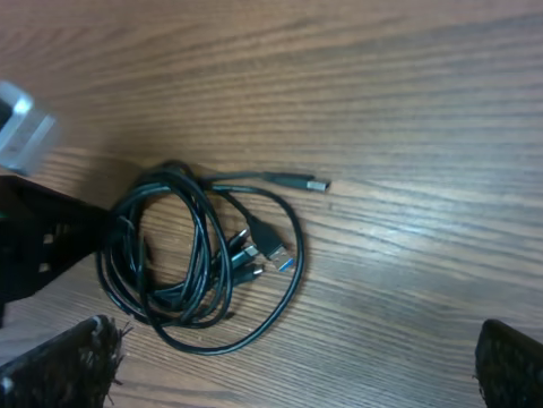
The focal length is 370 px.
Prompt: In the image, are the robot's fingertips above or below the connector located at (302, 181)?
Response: Below.

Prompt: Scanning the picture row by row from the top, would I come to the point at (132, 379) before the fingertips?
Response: Nope.

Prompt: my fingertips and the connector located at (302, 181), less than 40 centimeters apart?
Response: Yep.

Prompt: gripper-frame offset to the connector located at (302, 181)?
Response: Left by 0.2 centimeters / down by 2.5 centimeters / forward by 17.3 centimeters.

